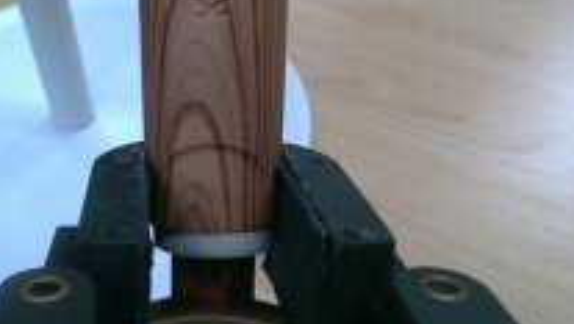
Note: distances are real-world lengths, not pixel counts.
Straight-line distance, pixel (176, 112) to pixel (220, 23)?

1.5 cm

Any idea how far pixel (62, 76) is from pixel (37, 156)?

3.7 cm

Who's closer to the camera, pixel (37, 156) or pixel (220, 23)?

pixel (220, 23)

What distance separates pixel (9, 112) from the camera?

26.0 cm

